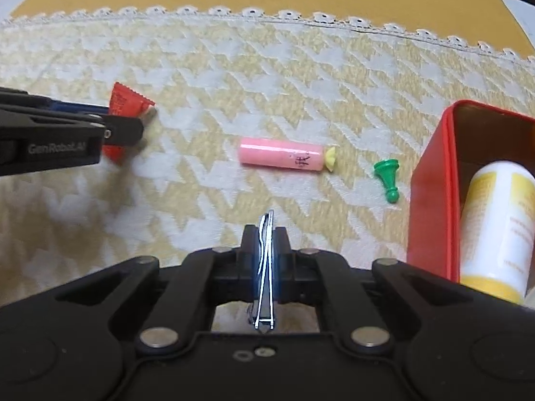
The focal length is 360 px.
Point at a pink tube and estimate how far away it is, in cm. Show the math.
Location: (274, 153)
Endpoints: (239, 149), (334, 159)
Apparent span = sqrt((334 - 239)**2 + (159 - 149)**2) = 96 px
Real span ~ 5.9 cm
Depth = focal length * real span / apparent span = 360 * 5.9 / 96 = 22.1 cm
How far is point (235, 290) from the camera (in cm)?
9.6
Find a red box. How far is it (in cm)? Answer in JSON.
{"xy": [475, 136], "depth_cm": 19.1}
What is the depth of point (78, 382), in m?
0.040
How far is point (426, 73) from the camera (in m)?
0.285
